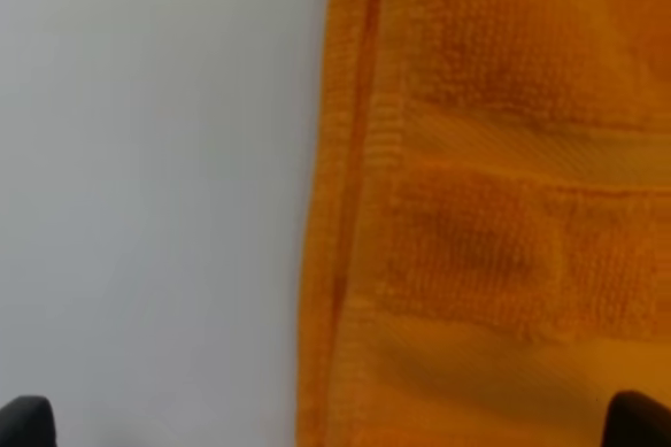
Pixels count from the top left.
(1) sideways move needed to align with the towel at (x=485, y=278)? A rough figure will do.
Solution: right: 3 cm
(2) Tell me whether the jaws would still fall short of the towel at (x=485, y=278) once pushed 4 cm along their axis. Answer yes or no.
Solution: no
